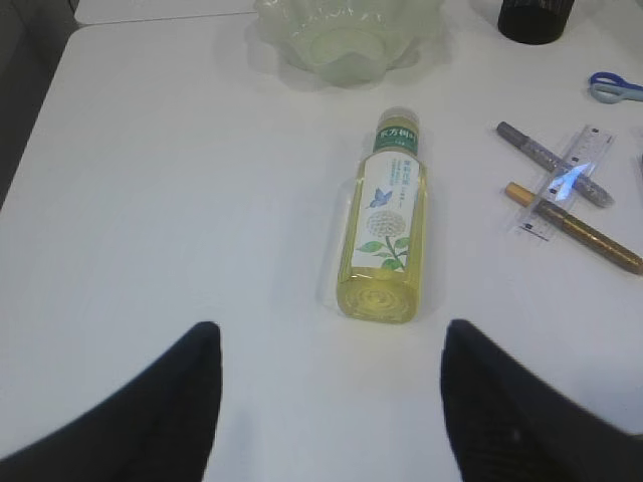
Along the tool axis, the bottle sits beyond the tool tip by 23.2 cm.
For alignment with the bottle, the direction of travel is right.
